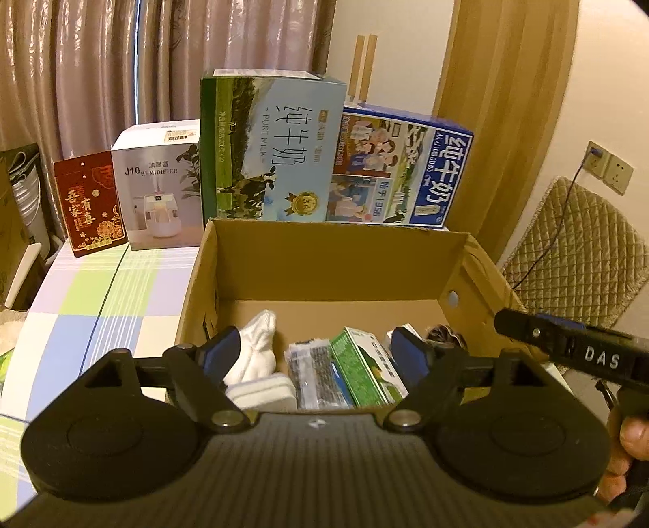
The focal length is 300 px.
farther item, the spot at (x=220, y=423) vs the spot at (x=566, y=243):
The spot at (x=566, y=243)
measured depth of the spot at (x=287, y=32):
1037 mm
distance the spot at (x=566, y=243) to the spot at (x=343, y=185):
686 mm
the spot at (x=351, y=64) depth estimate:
890 mm
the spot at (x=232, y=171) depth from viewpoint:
416 mm
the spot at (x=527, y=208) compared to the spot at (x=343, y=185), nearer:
The spot at (x=343, y=185)
